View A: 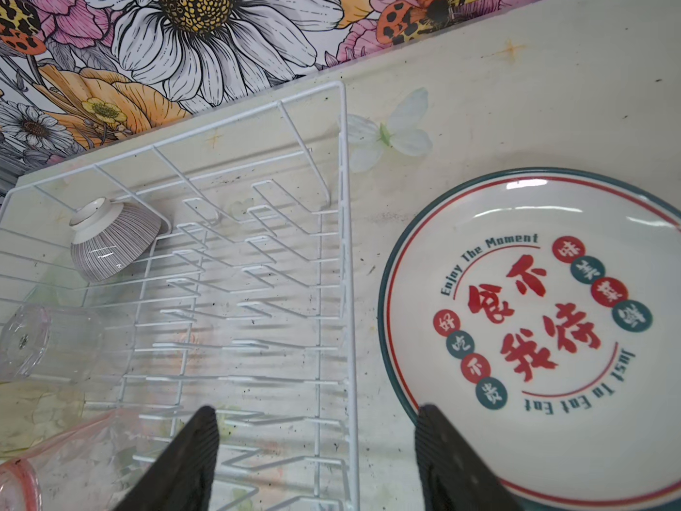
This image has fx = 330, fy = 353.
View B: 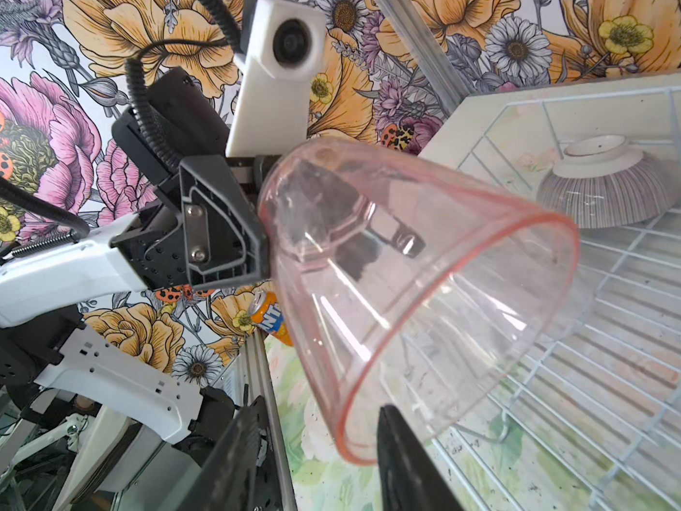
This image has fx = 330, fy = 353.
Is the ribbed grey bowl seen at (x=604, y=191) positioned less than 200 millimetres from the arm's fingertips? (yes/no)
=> No.
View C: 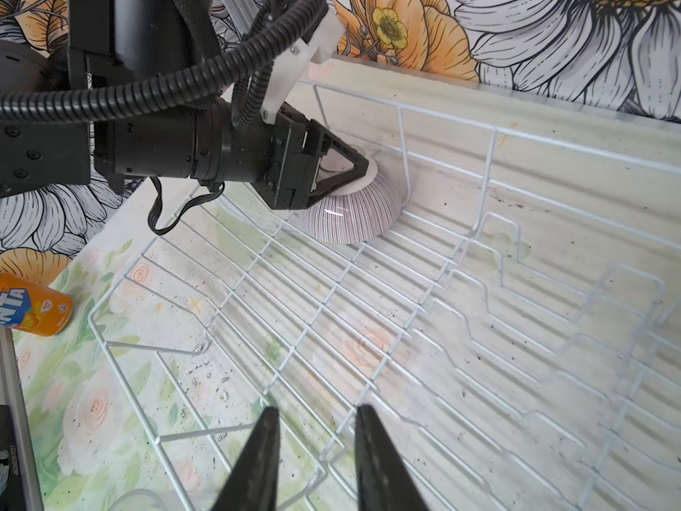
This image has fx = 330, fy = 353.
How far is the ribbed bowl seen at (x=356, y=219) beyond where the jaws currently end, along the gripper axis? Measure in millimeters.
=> 231
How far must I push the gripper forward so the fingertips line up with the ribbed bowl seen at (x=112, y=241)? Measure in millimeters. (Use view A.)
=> 276
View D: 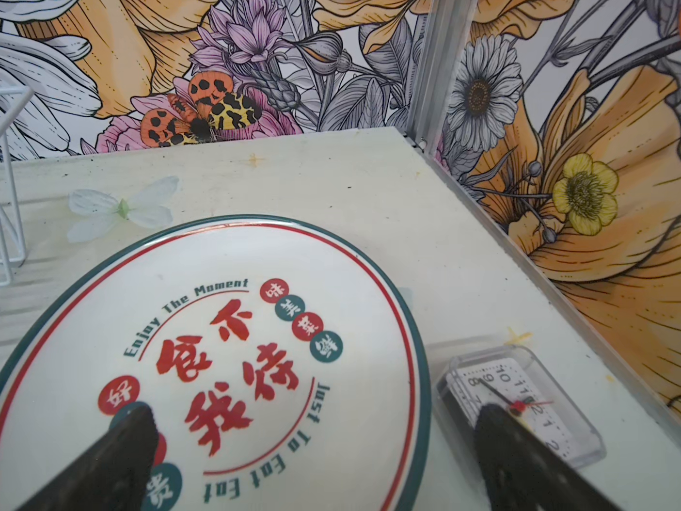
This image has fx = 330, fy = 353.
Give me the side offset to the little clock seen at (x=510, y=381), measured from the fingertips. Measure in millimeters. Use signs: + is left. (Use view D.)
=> -108
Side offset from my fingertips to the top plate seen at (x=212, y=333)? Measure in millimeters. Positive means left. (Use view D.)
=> 57
